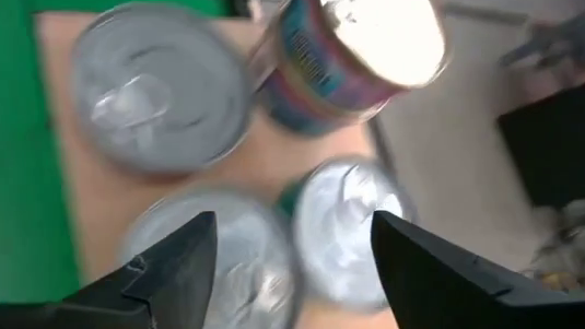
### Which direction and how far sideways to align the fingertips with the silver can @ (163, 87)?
left by 61 millimetres

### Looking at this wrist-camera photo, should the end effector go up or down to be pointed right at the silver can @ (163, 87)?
up

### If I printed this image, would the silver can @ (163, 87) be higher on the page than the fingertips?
yes

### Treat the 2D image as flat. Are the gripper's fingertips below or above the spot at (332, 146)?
below

